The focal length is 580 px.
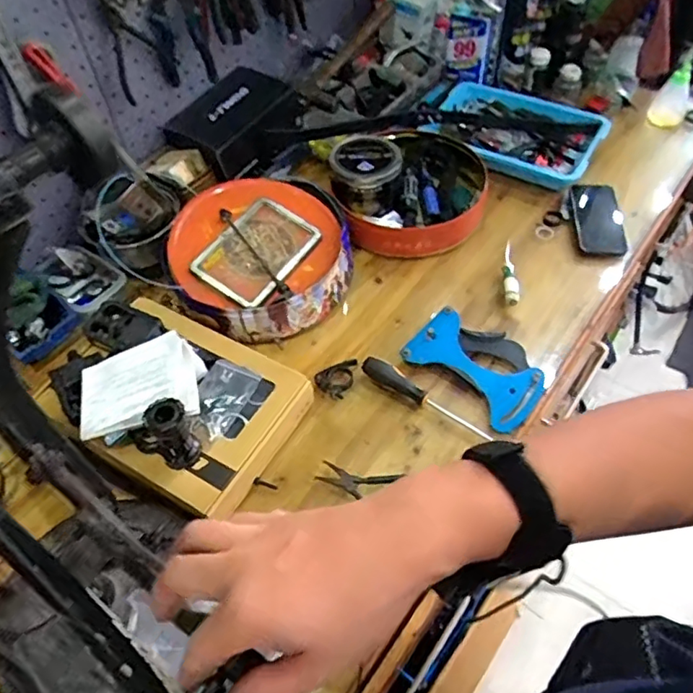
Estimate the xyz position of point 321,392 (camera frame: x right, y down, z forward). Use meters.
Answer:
(-0.036, 0.066, 0.836)

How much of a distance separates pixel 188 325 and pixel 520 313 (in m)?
0.511

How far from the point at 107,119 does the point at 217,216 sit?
244 millimetres

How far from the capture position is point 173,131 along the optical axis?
3.326ft

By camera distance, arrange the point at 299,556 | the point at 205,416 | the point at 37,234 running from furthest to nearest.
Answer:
the point at 37,234, the point at 205,416, the point at 299,556

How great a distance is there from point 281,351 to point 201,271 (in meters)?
0.172

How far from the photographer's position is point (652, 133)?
126.6 centimetres

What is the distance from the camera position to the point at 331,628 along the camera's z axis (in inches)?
10.62

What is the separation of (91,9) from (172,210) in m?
0.302

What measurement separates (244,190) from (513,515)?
774 mm

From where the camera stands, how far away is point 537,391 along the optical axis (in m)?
0.815

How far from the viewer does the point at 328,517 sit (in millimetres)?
290

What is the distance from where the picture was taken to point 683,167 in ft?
4.463

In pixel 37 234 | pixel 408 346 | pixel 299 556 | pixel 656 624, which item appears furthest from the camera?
pixel 37 234

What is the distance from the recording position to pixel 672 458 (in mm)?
297

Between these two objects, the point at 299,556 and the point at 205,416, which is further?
the point at 205,416

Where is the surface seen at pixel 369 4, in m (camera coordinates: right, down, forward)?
(0.048, -0.720, 1.216)

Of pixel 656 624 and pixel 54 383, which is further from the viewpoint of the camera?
pixel 54 383

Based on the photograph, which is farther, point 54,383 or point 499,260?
point 499,260

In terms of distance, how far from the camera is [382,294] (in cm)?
95.5

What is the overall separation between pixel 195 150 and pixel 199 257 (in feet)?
0.743

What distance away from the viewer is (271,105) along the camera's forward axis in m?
1.064

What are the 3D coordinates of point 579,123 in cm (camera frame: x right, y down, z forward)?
(47.0, -45.0, 116.5)
